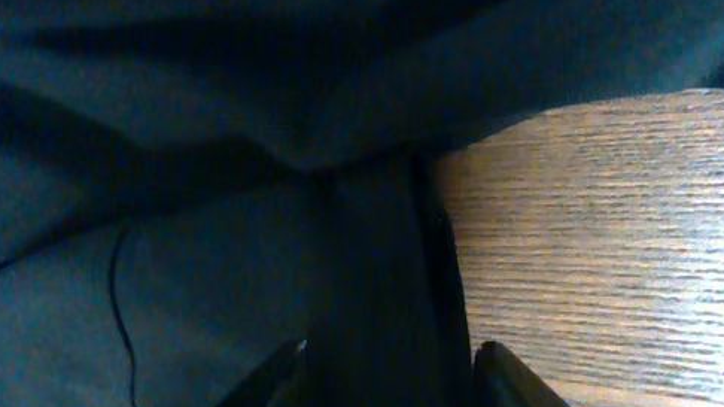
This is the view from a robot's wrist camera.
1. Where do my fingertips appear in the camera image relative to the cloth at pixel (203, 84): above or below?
The fingertips appear below the cloth at pixel (203, 84) in the camera image.
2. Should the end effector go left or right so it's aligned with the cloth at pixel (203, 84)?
Should be left.
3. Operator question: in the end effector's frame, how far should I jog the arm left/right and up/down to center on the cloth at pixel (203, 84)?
Move the gripper 0.043 m left and 0.047 m up.
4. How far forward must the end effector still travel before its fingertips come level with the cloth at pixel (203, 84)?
Estimated 0.039 m.
